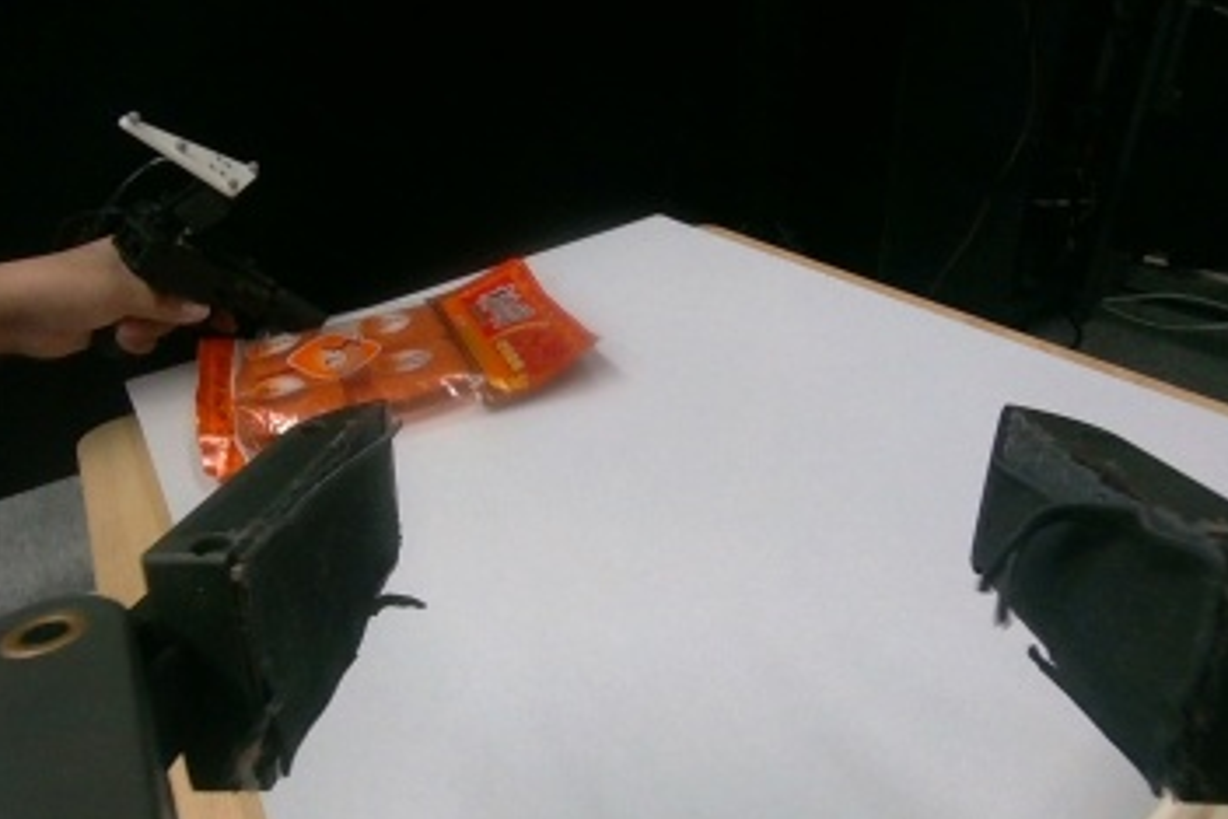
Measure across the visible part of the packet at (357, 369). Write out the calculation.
Real size ≈ 25.5 cm
Endpoints: (199, 413), (567, 312)
Size in pixels = √((567 − 199)² + (413 − 312)²) = 382 px
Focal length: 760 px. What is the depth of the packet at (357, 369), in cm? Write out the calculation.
Depth = focal length × real size ÷ size in pixels = 760 × 25.5 ÷ 382 = 50.7 cm
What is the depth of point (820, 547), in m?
0.359
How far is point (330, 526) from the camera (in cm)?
8.1
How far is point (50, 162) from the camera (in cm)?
102.3
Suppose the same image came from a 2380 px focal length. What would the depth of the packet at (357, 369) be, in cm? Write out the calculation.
Depth = focal length × real size ÷ size in pixels = 2380 × 25.5 ÷ 382 = 158.9 cm
